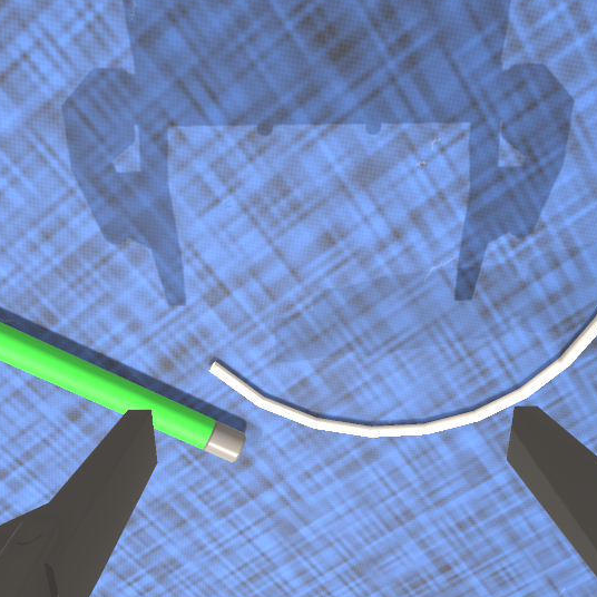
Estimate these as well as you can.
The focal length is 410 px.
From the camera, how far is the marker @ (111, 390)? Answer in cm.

approximately 16.4 cm

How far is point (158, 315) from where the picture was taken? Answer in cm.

approximately 16.7 cm

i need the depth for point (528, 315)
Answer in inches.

approximately 6.7 in

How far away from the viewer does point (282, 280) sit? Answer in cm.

approximately 16.4 cm

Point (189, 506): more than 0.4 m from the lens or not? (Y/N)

N

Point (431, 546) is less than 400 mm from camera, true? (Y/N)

Y

